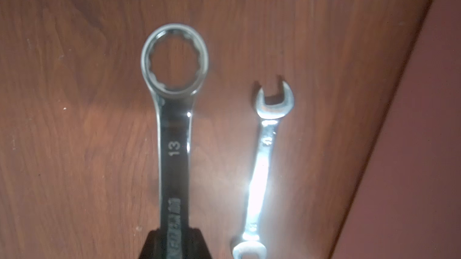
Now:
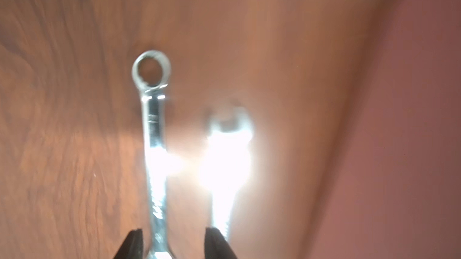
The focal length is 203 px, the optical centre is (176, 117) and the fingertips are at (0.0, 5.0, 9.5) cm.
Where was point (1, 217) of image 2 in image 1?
[59, 172]
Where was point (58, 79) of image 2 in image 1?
[126, 50]
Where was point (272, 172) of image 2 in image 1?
[311, 150]
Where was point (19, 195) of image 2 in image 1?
[78, 153]
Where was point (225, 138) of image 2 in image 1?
[268, 112]
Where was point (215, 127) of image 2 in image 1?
[259, 101]
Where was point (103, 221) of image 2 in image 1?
[147, 184]
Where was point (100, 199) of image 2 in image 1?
[147, 162]
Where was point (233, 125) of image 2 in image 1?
[276, 100]
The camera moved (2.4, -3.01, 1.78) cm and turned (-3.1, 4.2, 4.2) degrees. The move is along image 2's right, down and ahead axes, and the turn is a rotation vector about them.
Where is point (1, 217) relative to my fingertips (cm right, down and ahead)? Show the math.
In image 1: (59, 172)
Lens distortion: small
Without the rotation = (59, 172) rotated by (3.1, -4.2, -4.2) degrees = (44, 172)
Shift in y = 172 - 217 = -45 px
Pixels from centre = 172 - 117 = 55 px
Depth = (focal length * move down - pixels from centre * move ahead) / shift = (203 * (-3.01) - 55 * 1.78) / (-45) = (-611.03 - 97.9) / (-45) = -708.93 / (-45) = 15.8 cm
Right of the camera: about -13.7 cm
Down from the camera: about 7.3 cm
From the fingertips = (right, down, depth) - fingertips = (-13.7, 7.3, 15.8) - (0.0, 5.0, 9.5) = (-13.7, 2.3, 6.3) cm
Between the fingers? no
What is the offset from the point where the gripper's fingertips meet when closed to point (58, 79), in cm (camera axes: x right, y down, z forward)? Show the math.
In image 1: (126, 50)
Lens distortion: small
Without the rotation = (126, 50) rotated by (3.1, -4.2, -4.2) degrees = (103, 41)
Shift in x = 103 - 58 = 45 px
Pixels from centre = 103 - 176 = -73 px
Depth = (focal length * move right - pixels from centre * move ahead) / shift = (203 * 2.4 - (-73) * 1.78) / 45 = (487.2 - (-129.94)) / 45 = 617.14 / 45 = 13.7 cm
Right of the camera: about -8.0 cm
Down from the camera: about -2.4 cm
From the fingertips = (right, down, depth) - fingertips = (-8.0, -2.4, 13.7) - (0.0, 5.0, 9.5) = (-8.0, -7.4, 4.2) cm
Between the fingers? no
